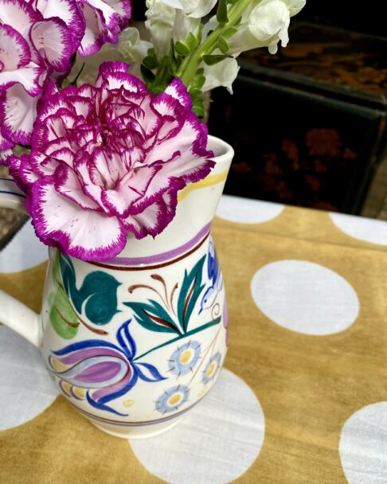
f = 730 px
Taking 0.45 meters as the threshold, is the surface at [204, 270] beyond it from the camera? No
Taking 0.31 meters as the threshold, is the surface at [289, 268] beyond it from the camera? Yes
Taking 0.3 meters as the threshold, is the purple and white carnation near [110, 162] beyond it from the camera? No
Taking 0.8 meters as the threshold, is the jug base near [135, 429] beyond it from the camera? No
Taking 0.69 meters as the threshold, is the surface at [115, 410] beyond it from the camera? No
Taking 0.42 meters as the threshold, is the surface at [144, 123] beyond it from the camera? No
